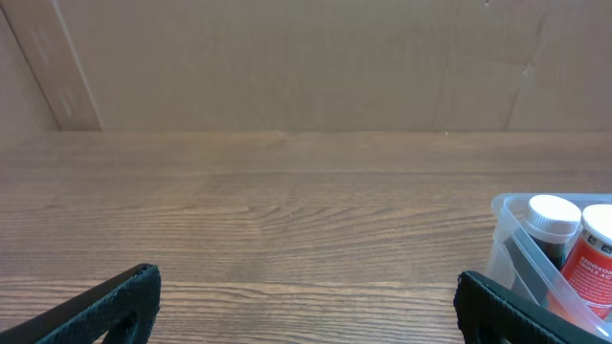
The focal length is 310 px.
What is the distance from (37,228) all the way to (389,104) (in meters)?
0.56

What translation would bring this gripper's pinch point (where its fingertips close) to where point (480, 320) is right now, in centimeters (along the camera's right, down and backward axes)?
(4.7, 0.6, 1.3)

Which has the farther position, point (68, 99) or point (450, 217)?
point (68, 99)

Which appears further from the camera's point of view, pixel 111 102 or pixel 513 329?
pixel 111 102

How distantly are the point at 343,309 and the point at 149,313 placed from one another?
0.702 feet

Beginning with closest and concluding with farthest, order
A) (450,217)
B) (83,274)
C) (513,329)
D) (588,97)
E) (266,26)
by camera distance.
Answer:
(513,329)
(83,274)
(450,217)
(266,26)
(588,97)

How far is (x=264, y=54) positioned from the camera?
0.55 m

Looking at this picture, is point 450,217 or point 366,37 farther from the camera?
point 366,37

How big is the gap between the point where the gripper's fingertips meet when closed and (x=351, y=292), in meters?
0.21

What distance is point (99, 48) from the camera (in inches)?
21.62

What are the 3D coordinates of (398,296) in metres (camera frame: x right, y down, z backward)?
(0.083, 0.113, -0.284)

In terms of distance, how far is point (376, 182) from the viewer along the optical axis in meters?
0.45

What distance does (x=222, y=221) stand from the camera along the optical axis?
380 mm

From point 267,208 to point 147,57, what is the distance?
1.248 ft

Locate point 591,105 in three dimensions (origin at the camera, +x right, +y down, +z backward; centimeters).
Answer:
(53.7, -12.8, -58.2)

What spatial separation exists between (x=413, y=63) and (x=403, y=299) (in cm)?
42.3

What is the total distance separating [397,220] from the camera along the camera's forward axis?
1.243ft

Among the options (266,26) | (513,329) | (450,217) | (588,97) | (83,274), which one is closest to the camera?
(513,329)

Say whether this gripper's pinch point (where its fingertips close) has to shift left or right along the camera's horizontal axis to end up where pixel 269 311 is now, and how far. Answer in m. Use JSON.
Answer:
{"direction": "left", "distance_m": 0.033}

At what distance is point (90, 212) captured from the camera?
396 millimetres

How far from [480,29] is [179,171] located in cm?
55.0

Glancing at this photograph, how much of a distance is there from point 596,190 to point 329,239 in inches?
15.30

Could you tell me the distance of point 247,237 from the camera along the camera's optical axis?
1.160ft

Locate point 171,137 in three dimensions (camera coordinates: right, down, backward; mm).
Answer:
(-264, -70, -603)

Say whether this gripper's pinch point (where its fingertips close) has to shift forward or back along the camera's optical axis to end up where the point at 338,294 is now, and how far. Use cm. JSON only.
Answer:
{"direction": "forward", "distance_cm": 19.1}

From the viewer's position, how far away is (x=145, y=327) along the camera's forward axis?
0.09 meters

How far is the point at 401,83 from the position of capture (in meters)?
0.57
